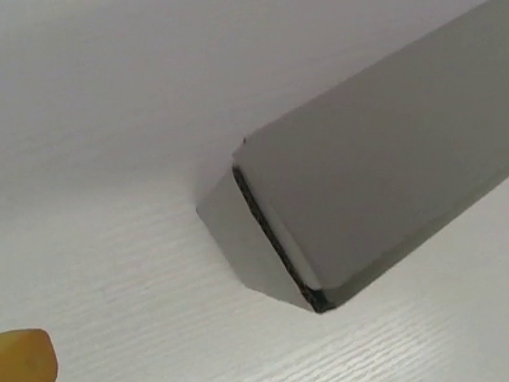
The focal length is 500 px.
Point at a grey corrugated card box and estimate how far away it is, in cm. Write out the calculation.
Location: (334, 190)
Opposite edges: (388, 56), (477, 199)
Size in the image = sqrt((477 - 388)^2 + (199 - 56)^2) = 168 px
Actual size: about 4.1 cm
Distance = focal length * actual size / size in the image = 500 * 4.1 / 168 = 12.2 cm
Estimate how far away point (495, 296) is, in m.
0.26
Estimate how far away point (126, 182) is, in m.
0.20
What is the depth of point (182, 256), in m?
0.21
